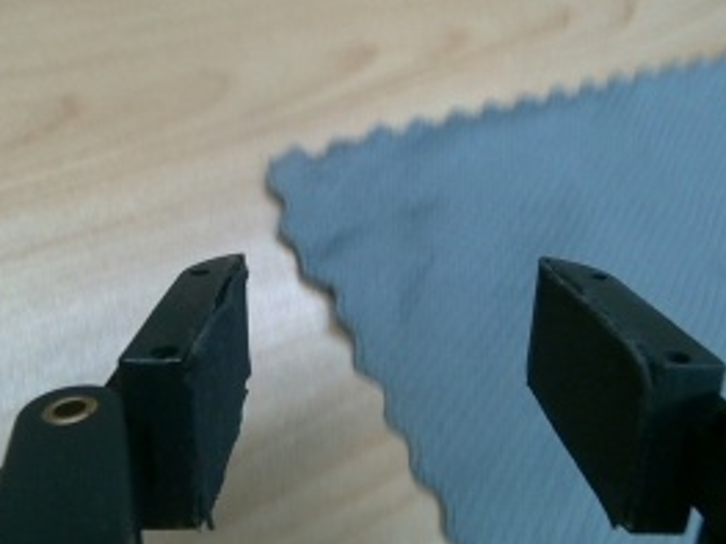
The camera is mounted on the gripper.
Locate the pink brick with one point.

This image doesn't seem to have a pink brick in it.

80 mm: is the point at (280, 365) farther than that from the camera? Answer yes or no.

yes

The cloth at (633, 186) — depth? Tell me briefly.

194 mm or so.

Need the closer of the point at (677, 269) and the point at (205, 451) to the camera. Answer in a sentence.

I'd say the point at (205, 451).

